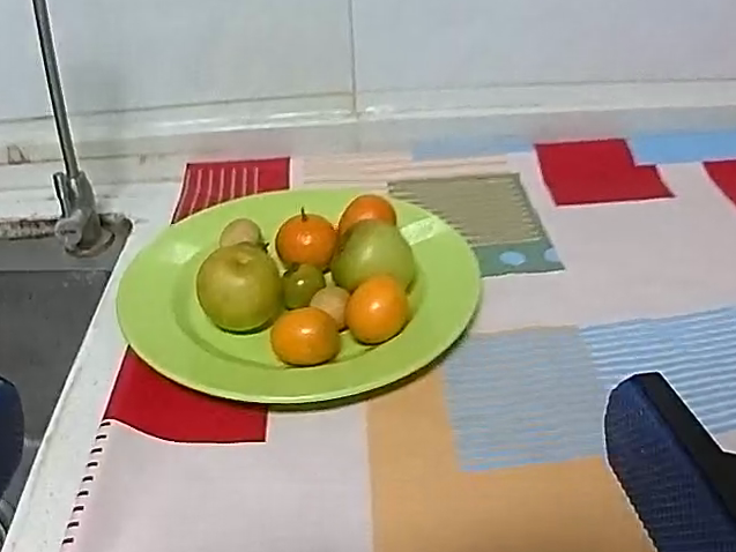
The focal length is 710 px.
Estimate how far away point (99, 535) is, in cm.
27.0
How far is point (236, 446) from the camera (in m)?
0.33
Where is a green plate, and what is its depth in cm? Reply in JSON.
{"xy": [158, 311], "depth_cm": 41.6}
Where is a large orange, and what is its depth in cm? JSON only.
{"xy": [377, 306], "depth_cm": 37.6}
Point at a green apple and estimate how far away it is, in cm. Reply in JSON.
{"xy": [236, 285], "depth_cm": 38.7}
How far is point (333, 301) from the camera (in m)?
0.39
